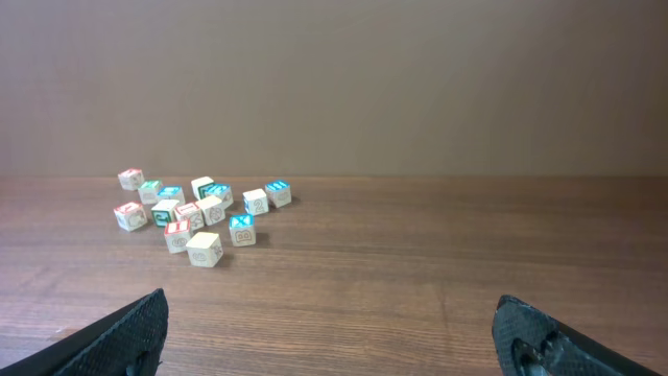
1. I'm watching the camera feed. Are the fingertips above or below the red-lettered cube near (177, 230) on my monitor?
In the 2D image, the fingertips are below the red-lettered cube near (177, 230).
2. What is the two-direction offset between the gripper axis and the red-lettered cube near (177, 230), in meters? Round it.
It's 0.20 meters left and 0.16 meters down in the gripper's frame.
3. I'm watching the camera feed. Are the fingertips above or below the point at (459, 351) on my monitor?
The fingertips appear above the point at (459, 351) in the image.
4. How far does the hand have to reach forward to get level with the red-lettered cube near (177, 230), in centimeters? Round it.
Close to 30 centimeters.
